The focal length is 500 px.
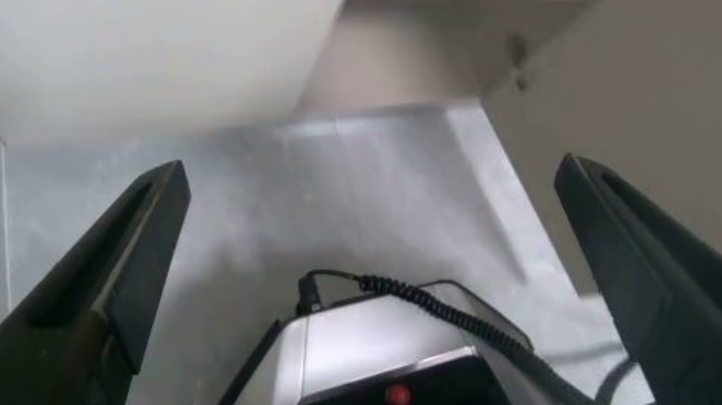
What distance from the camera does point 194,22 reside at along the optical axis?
46.7 cm

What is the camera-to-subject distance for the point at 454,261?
37.32 inches

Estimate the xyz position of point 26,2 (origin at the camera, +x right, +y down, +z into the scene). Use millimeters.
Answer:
(-277, -166, 390)

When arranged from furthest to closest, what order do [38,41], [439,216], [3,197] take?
1. [439,216]
2. [3,197]
3. [38,41]

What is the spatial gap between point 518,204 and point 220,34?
2.435 feet

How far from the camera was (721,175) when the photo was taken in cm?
55.0

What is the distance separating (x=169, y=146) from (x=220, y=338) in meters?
0.326

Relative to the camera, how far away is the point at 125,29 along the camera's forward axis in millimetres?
453

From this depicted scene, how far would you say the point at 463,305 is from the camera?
0.652 m

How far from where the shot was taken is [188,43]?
497 millimetres

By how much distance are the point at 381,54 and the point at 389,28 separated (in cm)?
4.3

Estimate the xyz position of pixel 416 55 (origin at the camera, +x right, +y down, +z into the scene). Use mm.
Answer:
(91, -244, 822)

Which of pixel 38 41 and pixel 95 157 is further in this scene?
pixel 95 157

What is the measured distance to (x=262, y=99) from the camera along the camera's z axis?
675 mm

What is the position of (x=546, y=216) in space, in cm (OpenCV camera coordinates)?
(31.5, 2.5, 85.8)

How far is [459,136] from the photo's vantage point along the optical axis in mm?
1049

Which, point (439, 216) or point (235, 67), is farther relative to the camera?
point (439, 216)

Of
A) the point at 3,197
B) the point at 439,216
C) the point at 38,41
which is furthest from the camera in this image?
the point at 439,216

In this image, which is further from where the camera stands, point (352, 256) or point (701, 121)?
point (352, 256)

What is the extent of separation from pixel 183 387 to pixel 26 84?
464mm

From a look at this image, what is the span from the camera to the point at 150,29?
0.461 meters

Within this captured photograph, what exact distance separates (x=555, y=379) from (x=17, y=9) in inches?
28.97

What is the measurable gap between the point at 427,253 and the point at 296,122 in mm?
345
